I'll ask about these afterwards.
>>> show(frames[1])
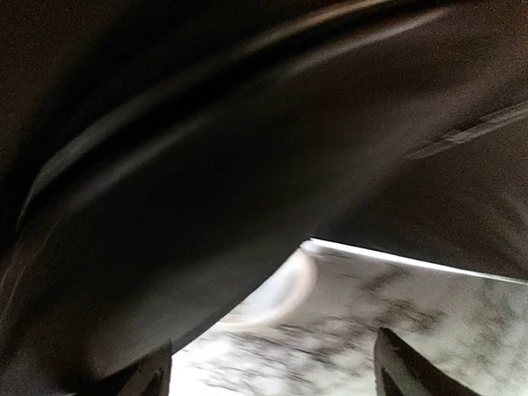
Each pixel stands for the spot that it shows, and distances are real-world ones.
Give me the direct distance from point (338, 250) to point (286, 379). Around 8.4 inches.
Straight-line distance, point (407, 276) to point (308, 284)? Around 6.1 inches.
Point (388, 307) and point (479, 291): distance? Around 7.1 inches.
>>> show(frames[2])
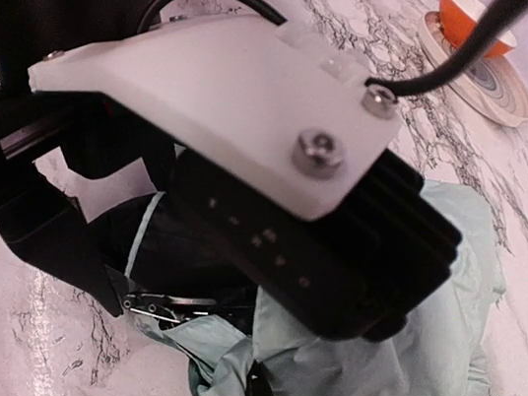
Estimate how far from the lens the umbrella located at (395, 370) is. Around 3.5 inches.
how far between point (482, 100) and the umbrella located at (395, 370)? Around 12.5 inches.
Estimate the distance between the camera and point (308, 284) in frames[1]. Around 13.9 inches.
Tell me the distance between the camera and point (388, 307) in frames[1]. Around 12.8 inches.
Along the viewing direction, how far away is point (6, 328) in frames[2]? Around 5.0 inches.
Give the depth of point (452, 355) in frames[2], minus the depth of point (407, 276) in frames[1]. -10.8 inches.
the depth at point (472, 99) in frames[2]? Around 12.1 inches.
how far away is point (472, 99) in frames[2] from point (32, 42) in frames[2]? Around 14.8 inches.
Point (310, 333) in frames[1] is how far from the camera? Around 11.6 inches.
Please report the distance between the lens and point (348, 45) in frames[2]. Around 11.9 inches.
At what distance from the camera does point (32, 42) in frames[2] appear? Around 2.6 inches.
